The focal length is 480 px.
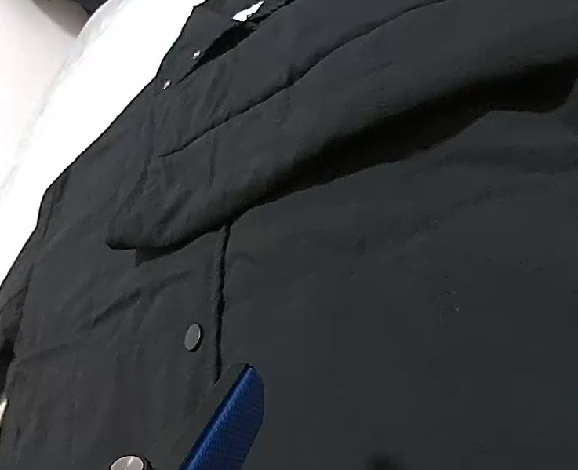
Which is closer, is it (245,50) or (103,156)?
(245,50)

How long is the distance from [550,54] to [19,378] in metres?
0.465

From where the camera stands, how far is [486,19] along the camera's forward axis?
0.197m

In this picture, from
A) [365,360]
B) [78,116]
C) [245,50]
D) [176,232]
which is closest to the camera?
[365,360]

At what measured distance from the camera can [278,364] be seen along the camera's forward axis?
0.670ft

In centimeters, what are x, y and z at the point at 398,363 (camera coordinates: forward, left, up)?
(16.7, -3.8, -4.7)

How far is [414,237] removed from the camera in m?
0.191

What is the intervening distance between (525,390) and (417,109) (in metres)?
0.129

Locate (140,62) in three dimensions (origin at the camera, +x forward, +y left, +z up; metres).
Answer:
(0.742, 0.258, 0.275)

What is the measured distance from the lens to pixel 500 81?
181 mm

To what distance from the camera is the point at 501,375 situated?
140 millimetres

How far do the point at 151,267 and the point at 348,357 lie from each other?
0.575 feet

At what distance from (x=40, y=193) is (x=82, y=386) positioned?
557 mm

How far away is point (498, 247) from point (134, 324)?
0.227 m

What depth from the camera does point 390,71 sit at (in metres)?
0.219

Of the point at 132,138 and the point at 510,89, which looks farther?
the point at 132,138

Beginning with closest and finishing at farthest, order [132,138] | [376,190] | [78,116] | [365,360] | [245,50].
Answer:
[365,360] → [376,190] → [245,50] → [132,138] → [78,116]

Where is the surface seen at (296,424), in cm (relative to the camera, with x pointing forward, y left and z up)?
(18.4, 0.0, -7.5)

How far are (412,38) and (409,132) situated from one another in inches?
1.99

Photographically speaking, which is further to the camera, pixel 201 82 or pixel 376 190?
pixel 201 82

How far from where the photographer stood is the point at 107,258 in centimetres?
36.5

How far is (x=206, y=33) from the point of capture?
18.64 inches

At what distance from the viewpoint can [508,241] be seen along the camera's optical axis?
162mm
